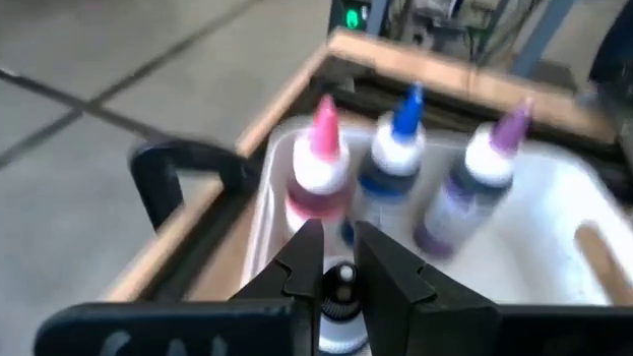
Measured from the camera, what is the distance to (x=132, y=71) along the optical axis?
68.70 inches

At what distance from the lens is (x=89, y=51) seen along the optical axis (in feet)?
5.989

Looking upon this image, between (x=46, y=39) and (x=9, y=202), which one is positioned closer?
(x=9, y=202)

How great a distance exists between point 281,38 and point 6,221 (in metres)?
1.733

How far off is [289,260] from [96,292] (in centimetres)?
114.9

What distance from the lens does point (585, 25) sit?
2.863m

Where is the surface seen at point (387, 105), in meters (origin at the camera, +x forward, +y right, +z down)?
(0.336, 0.072, -0.074)

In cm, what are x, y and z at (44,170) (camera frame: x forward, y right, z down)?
(124.8, -104.7, -2.9)

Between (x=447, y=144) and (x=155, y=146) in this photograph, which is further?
(x=155, y=146)

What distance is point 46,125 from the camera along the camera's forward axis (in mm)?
1406

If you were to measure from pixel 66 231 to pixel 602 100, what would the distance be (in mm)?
1393

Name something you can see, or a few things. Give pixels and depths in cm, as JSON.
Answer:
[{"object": "small bottle", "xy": [339, 306], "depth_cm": 9.2}]

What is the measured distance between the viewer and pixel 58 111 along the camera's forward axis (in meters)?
1.473

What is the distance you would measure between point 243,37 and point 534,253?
2.233 metres

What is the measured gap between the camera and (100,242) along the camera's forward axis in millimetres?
1075

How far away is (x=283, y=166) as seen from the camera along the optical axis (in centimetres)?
17.1

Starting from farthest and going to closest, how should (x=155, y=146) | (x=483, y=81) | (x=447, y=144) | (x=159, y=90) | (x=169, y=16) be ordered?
(x=169, y=16), (x=159, y=90), (x=483, y=81), (x=155, y=146), (x=447, y=144)

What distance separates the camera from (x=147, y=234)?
3.648 ft
